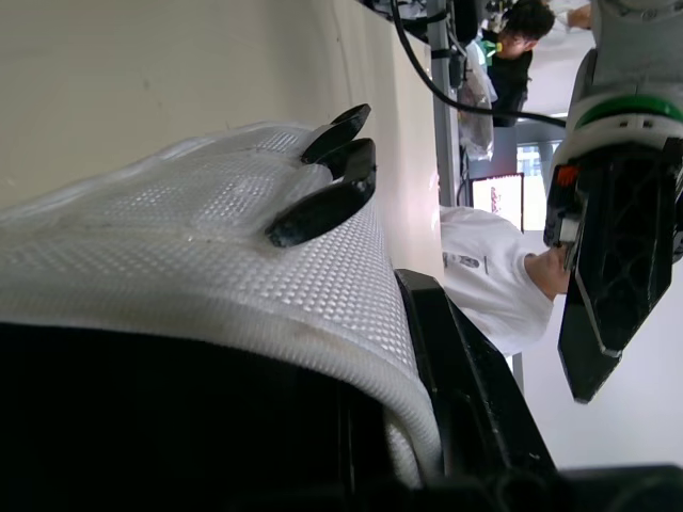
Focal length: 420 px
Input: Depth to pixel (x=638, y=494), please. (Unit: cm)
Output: From the lens, pixel (x=638, y=494) is about 4.1 cm away.
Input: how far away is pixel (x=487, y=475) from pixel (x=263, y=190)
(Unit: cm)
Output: Taking depth into account, pixel (x=263, y=190) and pixel (x=487, y=475) are 5.7 cm apart.
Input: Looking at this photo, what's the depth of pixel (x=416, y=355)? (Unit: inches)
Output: Along the camera's viewing axis, pixel (x=416, y=355) is 2.4 in out.
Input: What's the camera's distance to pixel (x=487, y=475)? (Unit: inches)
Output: The distance between the lens and pixel (x=487, y=475) is 2.1 in.
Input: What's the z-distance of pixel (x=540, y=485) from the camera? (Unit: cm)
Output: In camera coordinates, pixel (x=540, y=485) has a depth of 4.7 cm.
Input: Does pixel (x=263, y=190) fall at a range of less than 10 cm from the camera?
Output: Yes
